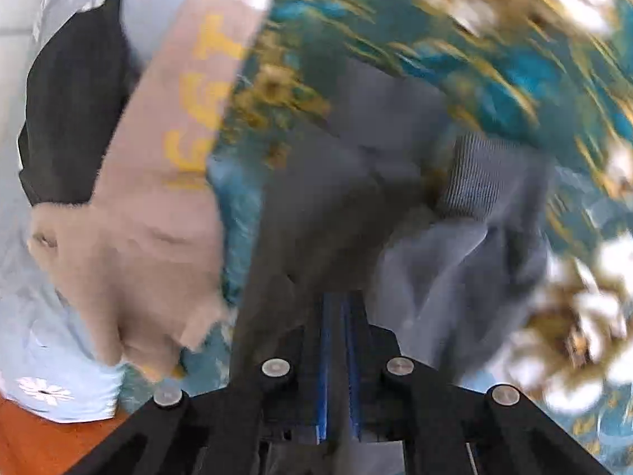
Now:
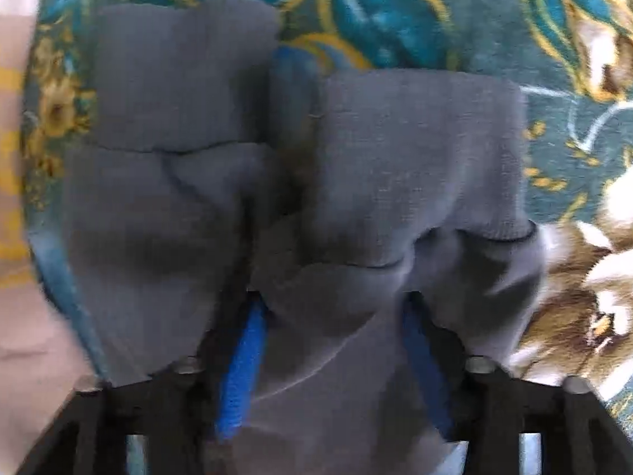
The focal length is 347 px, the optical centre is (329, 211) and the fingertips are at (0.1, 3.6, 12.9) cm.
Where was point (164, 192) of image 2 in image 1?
[360, 172]
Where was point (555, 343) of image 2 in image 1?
[544, 338]
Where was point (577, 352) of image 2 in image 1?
[557, 354]
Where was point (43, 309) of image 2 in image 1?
[208, 213]
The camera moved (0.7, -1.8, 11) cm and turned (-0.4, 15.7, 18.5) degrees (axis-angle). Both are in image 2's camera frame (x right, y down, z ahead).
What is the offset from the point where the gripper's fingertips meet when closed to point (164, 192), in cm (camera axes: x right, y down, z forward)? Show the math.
In image 1: (360, 172)
Lens distortion: too large to triangulate
Depth ~ 12.8 cm
Right of the camera ~ -6.7 cm
Down from the camera ~ -0.8 cm
From the fingertips = (right, down, depth) - fingertips = (-6.7, -0.8, 12.8) - (0.1, 3.6, 12.9) = (-6.8, -4.4, -0.1) cm
Between the fingers? no
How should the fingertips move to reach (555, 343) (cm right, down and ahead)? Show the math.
In image 1: (544, 338)
Lens distortion: too large to triangulate
Depth ~ 14.2 cm
Right of the camera ~ 11.7 cm
Down from the camera ~ 6.9 cm
From the fingertips = (right, down, depth) - fingertips = (11.7, 6.9, 14.2) - (0.1, 3.6, 12.9) = (11.6, 3.3, 1.3) cm
Between the fingers? no
